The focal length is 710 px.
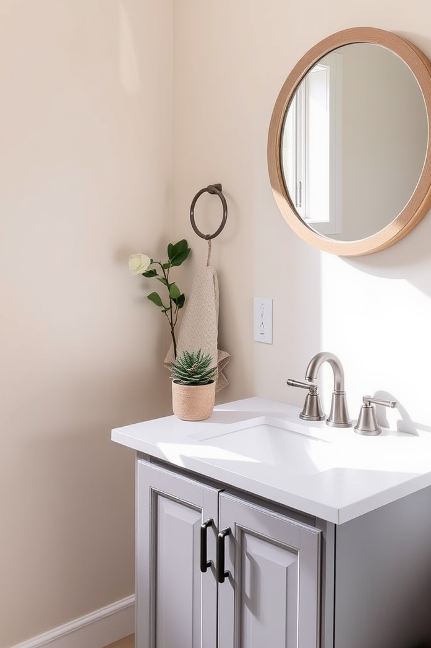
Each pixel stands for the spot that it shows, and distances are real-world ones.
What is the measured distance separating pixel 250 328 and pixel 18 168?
2.92 ft

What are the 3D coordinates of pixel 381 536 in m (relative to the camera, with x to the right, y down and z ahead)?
(0.37, 0.47, 1.59)

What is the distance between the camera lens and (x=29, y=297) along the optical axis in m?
2.22

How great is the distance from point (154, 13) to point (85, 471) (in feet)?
5.23

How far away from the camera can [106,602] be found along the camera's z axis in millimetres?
2523

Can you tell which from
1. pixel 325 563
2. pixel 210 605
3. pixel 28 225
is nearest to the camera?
pixel 325 563

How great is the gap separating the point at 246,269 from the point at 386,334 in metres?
0.57

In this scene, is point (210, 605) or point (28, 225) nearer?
point (210, 605)

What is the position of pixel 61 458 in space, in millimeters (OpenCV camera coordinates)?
(-503, 436, 2351)

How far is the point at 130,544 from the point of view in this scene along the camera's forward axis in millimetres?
2578

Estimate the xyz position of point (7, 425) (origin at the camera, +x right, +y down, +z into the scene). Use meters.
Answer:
(-0.64, 0.31, 2.21)

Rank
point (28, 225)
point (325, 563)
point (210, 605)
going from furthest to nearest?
point (28, 225) > point (210, 605) > point (325, 563)

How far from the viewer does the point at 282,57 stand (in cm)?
214

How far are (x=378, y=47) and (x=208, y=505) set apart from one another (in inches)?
50.1

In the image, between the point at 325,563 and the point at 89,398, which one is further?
the point at 89,398

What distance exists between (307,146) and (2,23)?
3.21 feet

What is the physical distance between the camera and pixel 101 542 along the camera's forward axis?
8.17ft

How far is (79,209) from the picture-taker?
90.6 inches

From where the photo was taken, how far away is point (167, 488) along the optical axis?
6.15 feet

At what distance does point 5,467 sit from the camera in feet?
7.27

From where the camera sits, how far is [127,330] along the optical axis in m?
2.49

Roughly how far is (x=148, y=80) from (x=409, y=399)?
1401 mm

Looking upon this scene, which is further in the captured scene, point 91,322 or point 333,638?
point 91,322
